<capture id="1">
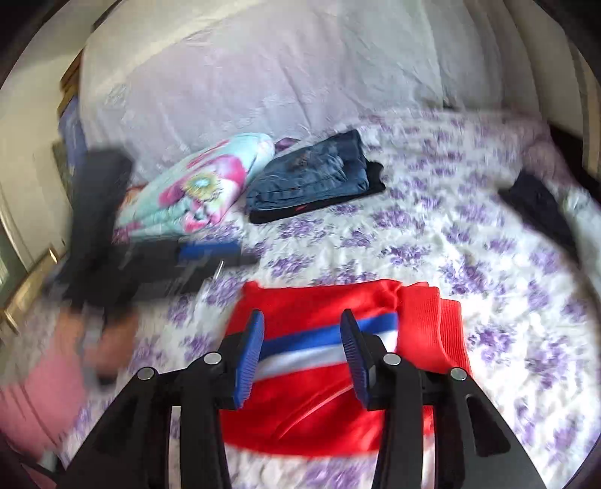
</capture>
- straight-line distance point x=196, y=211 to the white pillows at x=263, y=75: 508 millimetres
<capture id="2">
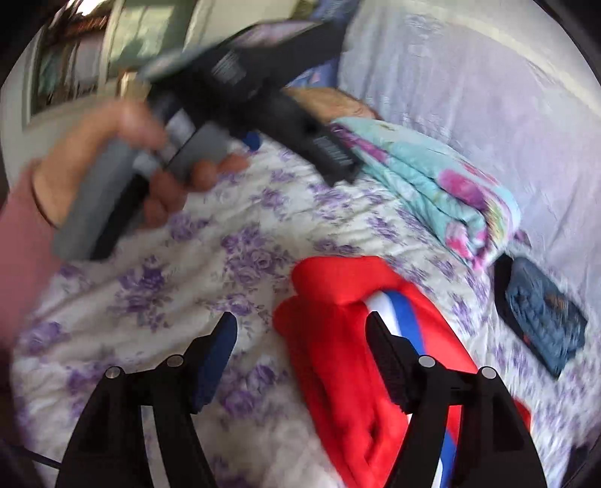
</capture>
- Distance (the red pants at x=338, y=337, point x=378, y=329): 43 millimetres
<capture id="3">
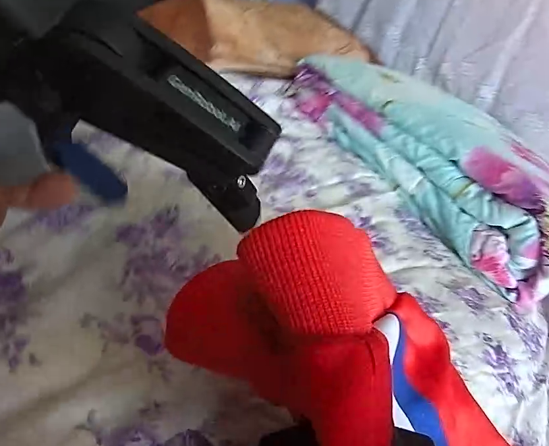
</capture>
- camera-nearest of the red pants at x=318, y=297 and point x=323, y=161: the red pants at x=318, y=297
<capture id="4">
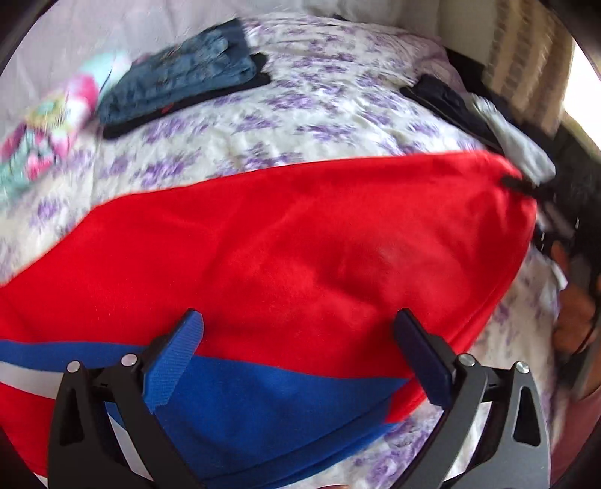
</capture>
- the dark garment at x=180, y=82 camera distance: 220 millimetres
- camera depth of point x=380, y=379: 86 millimetres
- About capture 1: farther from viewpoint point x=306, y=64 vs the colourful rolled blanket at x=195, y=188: point x=306, y=64
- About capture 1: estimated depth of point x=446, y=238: 279 millimetres
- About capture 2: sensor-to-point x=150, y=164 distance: 95 millimetres
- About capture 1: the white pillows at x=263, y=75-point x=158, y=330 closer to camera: point x=158, y=330
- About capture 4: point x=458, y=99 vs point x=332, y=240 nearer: point x=332, y=240
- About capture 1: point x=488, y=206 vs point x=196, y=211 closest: point x=488, y=206
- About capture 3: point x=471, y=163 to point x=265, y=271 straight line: 360 millimetres
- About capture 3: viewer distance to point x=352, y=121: 492 millimetres
